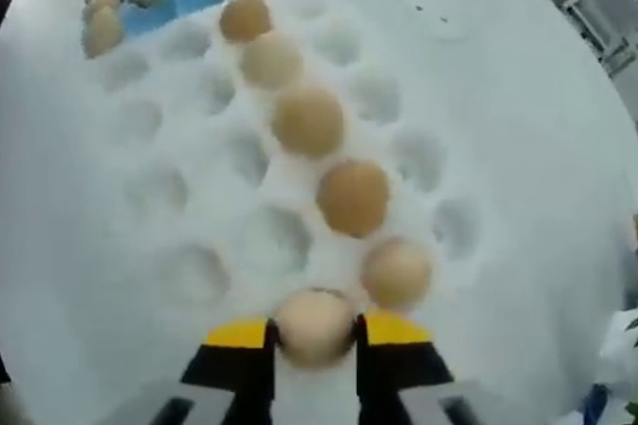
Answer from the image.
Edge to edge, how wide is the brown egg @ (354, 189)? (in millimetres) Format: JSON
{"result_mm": 39}
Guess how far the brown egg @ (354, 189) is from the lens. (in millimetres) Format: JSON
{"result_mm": 149}
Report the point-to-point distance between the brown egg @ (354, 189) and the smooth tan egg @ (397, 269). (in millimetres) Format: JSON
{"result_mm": 47}
